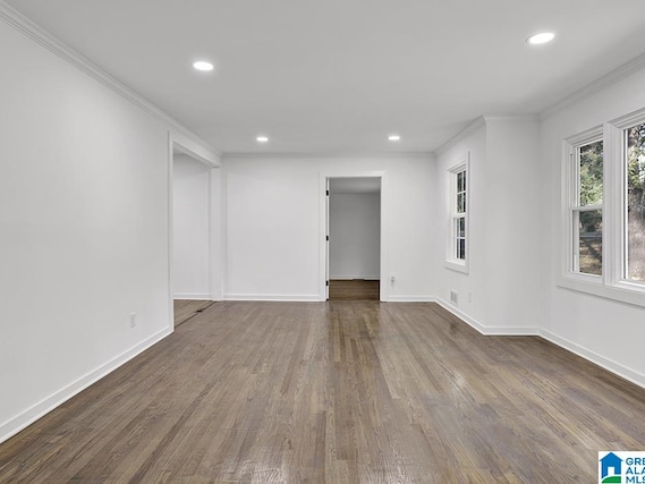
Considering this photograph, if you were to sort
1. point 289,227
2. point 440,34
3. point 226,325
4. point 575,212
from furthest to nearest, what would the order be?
1. point 289,227
2. point 226,325
3. point 575,212
4. point 440,34

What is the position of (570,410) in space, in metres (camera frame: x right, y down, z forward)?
(1.63, 1.11, 2.62)

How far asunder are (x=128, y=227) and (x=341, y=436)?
8.77ft

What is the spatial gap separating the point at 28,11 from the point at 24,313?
1.81 metres

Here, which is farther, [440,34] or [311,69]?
[311,69]

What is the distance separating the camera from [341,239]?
10448mm

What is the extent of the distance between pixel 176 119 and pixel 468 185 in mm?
3698

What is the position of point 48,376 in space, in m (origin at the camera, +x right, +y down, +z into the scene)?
(-1.81, 0.89, 2.62)

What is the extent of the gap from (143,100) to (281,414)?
320cm

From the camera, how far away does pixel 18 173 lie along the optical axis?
239cm

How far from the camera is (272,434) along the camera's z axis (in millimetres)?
2313

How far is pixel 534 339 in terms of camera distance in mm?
4374

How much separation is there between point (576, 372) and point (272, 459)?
2706 millimetres

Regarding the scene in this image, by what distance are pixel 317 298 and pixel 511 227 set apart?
3.33 meters

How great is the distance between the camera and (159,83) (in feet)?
11.6

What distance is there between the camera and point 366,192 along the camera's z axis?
1025 cm

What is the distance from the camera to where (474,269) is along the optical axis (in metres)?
4.94

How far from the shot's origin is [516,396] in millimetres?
2864

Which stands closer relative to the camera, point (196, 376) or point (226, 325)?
point (196, 376)

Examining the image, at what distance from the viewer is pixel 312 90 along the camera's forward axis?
12.1 feet

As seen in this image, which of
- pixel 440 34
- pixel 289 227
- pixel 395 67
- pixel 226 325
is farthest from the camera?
pixel 289 227

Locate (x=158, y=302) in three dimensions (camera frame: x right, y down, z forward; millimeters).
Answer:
(-1777, 649, 4305)

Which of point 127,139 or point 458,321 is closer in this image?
point 127,139
